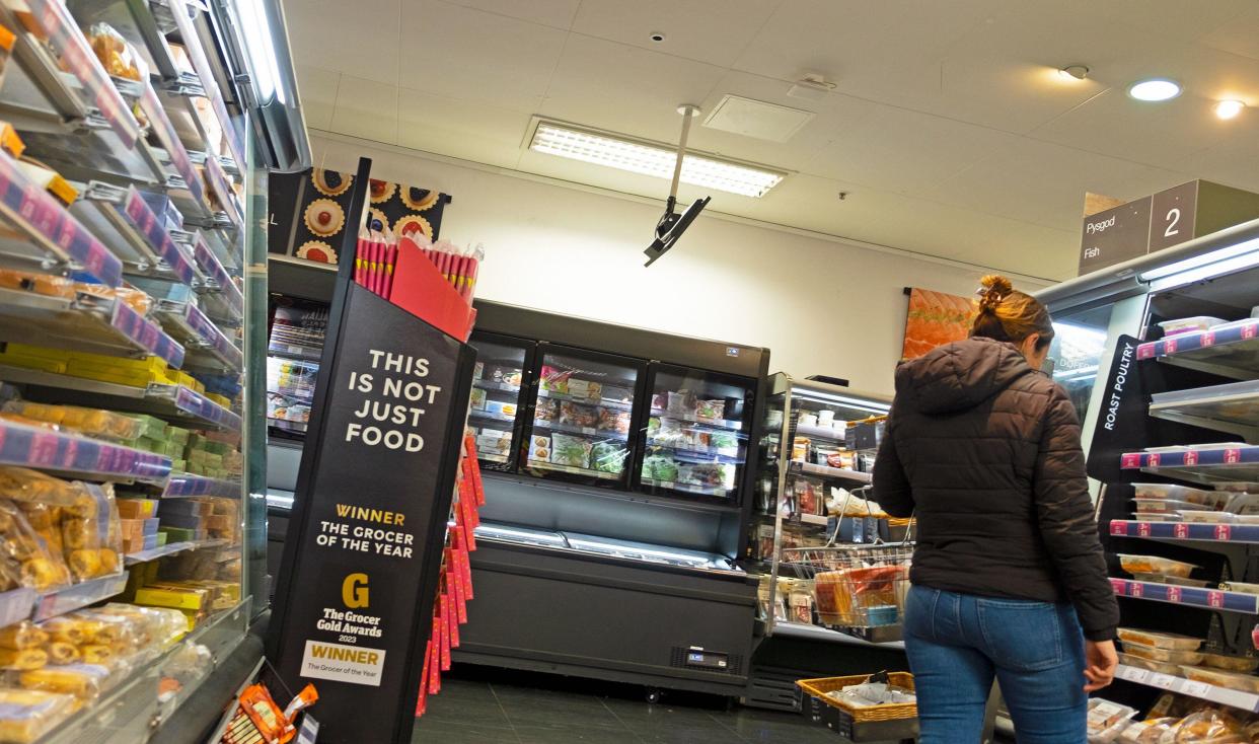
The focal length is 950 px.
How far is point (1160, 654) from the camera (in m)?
2.77
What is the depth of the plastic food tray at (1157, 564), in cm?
288.5
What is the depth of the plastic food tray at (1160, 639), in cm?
278.9
